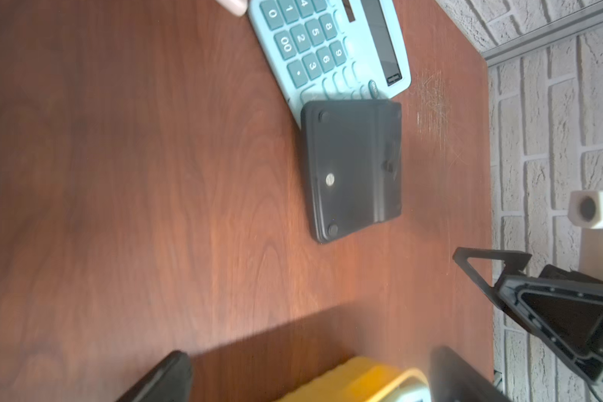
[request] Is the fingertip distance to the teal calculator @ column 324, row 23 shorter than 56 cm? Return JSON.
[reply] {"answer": true}
